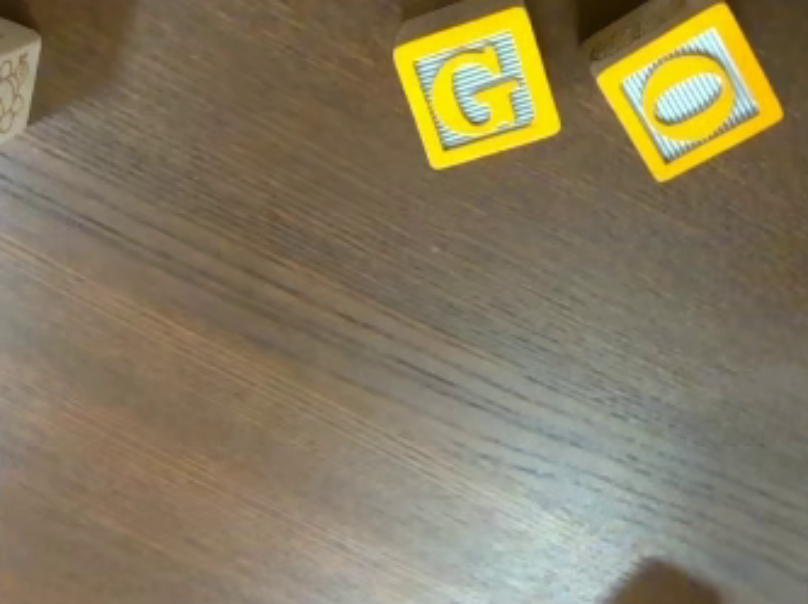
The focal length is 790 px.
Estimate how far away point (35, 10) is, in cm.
21.1
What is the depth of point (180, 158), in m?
0.22
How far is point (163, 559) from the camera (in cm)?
28.6
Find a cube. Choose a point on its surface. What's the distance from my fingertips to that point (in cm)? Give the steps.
Where the fingertips would meet: at (370, 464), depth ≈ 9.5 cm
Cube: at (469, 64), depth ≈ 17.2 cm
Ahead = object depth - fingertip depth = 17.2 - 9.5 = 7.7 cm
Right of the fingertips ≈ 2.1 cm
Down from the fingertips ≈ -6.0 cm
Total distance = √(ahead² + right² + down²) = √(7.7² + 2.1² + (-6.0)²) = 10.0 cm
